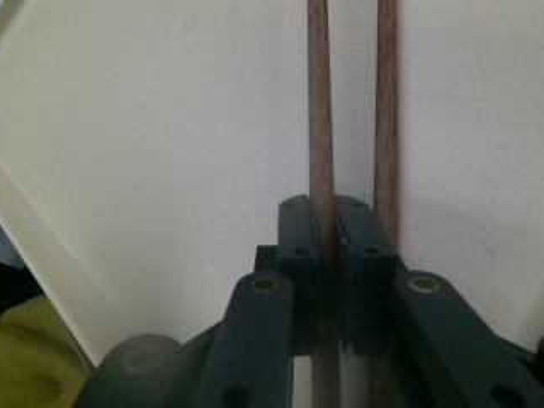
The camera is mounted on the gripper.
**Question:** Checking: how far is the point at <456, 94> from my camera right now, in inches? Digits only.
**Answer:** 4.2

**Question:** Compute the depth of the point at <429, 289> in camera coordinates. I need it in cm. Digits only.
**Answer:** 6.6

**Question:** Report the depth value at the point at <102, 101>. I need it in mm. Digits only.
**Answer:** 200

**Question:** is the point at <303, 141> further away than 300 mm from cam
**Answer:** no

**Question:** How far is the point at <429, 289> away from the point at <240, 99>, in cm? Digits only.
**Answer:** 11.0

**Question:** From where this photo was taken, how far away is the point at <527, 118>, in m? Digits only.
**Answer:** 0.095

